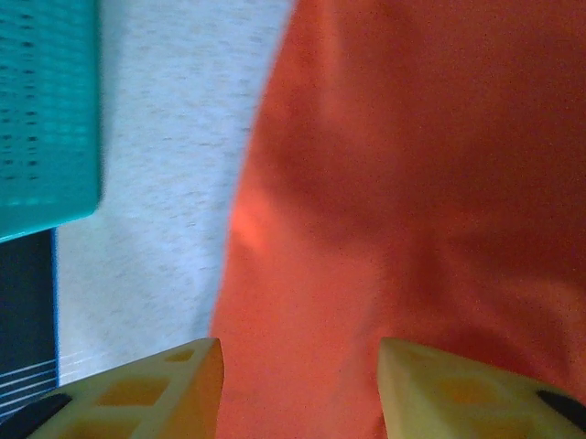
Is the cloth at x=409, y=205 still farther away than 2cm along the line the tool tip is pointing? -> Yes
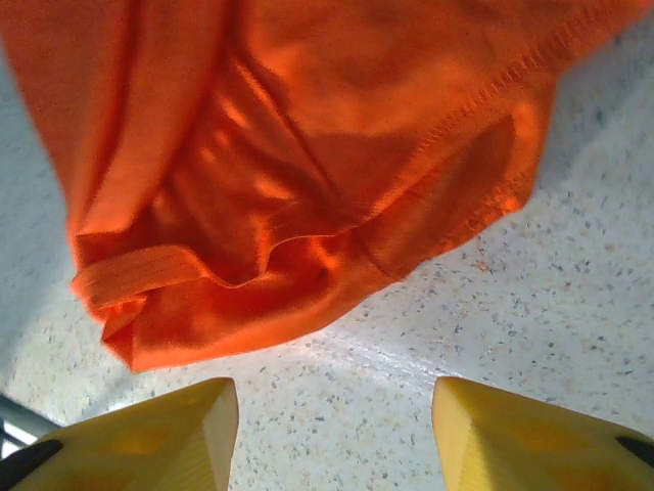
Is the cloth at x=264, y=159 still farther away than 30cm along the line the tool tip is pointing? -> No
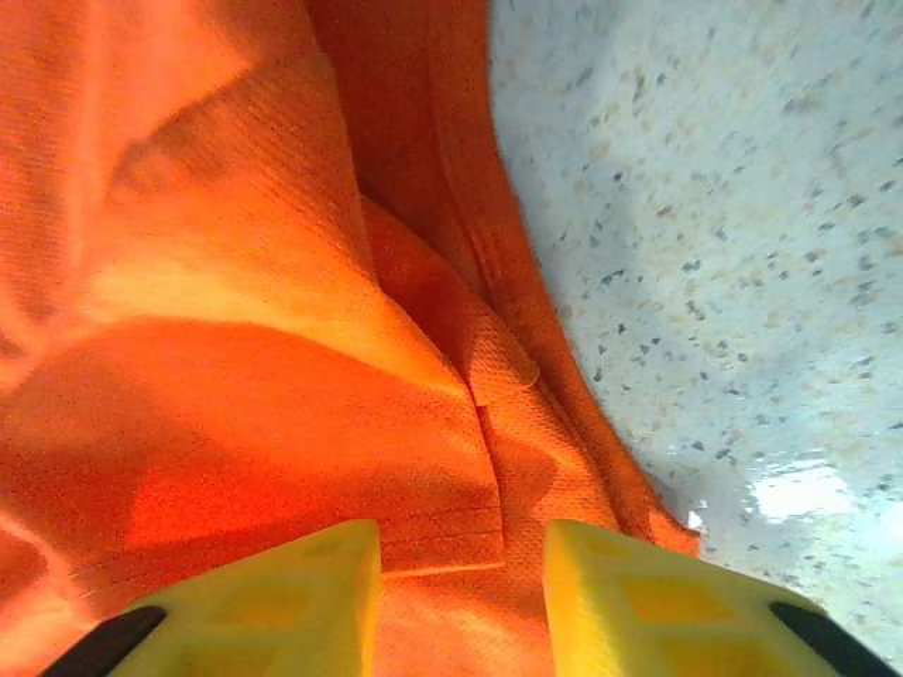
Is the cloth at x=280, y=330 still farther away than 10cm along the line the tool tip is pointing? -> No
